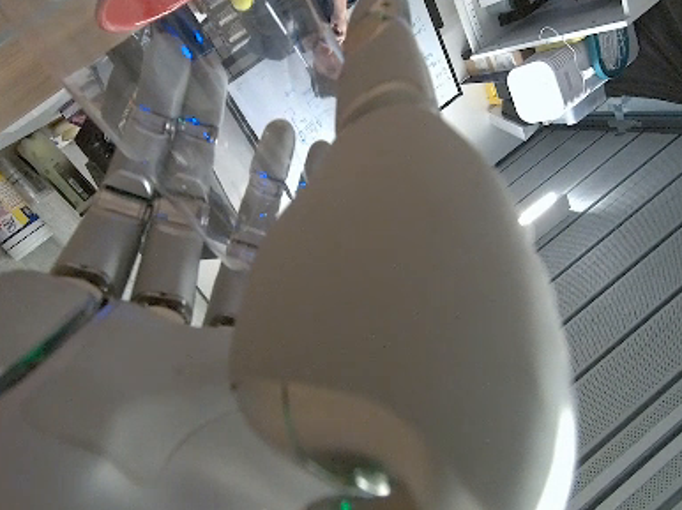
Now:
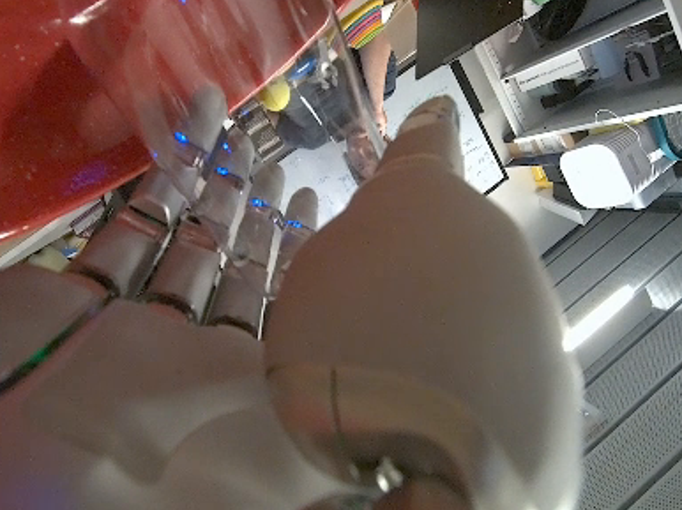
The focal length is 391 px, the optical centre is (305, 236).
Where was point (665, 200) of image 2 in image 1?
[596, 118]
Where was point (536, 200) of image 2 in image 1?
[486, 117]
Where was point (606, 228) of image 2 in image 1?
[547, 144]
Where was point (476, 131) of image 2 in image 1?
[435, 45]
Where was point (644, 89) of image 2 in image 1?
[586, 9]
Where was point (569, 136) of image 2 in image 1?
[518, 53]
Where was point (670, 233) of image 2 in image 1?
[597, 148]
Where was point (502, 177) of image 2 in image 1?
[457, 93]
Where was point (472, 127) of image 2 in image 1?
[432, 41]
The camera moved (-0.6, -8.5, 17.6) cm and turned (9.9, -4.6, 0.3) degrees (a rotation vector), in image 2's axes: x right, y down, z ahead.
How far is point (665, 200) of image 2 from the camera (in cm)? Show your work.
Same point in image 1: (596, 118)
Lens distortion: small, but non-square pixels can throw off triangulation
Depth by eye ≈ 223.8 cm
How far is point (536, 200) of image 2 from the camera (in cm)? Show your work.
Same point in image 1: (486, 117)
Lens distortion: small, but non-square pixels can throw off triangulation
Depth by eye ≈ 246.8 cm
